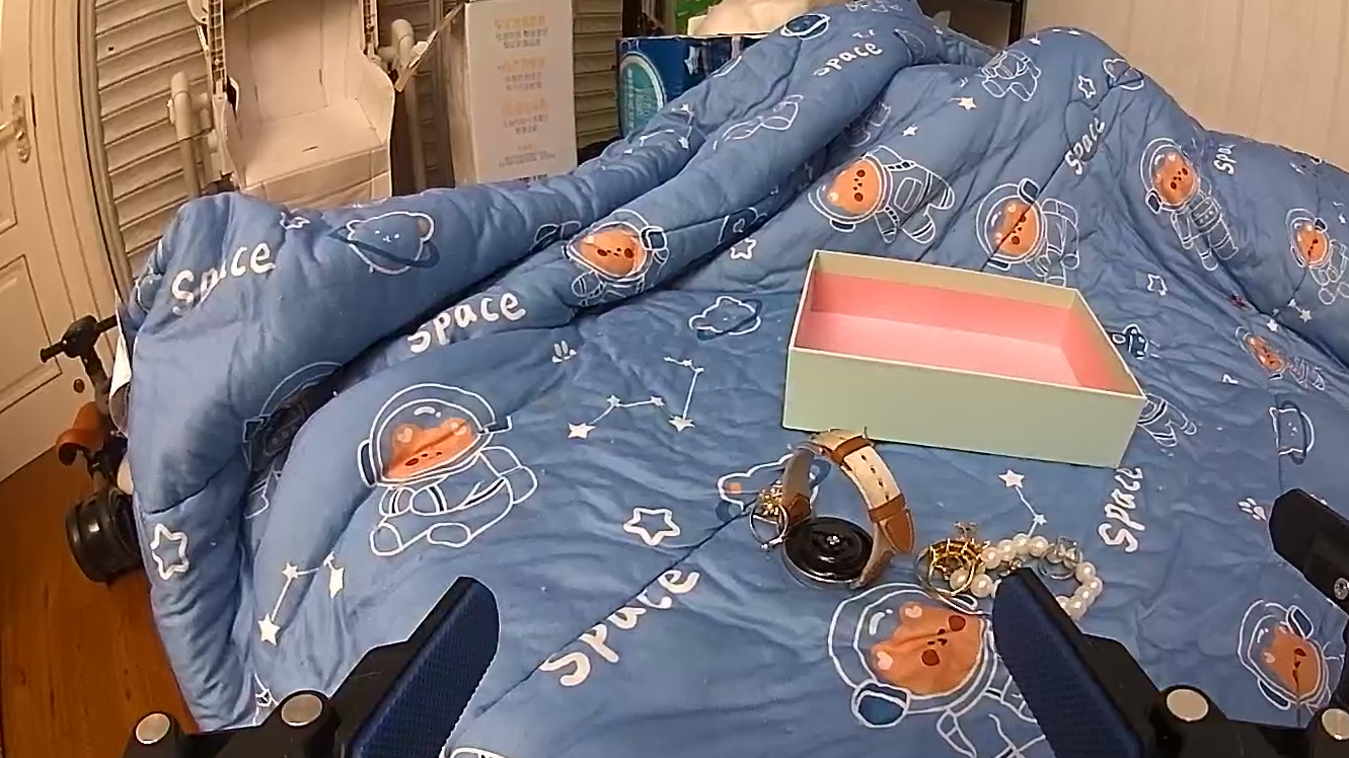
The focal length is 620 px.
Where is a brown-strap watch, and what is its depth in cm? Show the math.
Pixel: (839, 518)
Edge pixels: (798, 446), (875, 580)
Size in the image = √((875 − 798)² + (580 − 446)²) = 155 px
Actual size ≈ 6.3 cm
Depth = focal length × actual size / size in the image = 620 × 6.3 / 155 = 25.2 cm
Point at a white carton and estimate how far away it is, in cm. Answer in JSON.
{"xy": [520, 61], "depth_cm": 54.7}
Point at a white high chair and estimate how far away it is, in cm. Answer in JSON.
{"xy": [287, 53], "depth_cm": 87.7}
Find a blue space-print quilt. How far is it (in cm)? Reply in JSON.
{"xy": [648, 629], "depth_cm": 21.3}
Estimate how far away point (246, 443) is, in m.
0.260
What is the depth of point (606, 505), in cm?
26.5
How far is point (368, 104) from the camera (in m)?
1.004
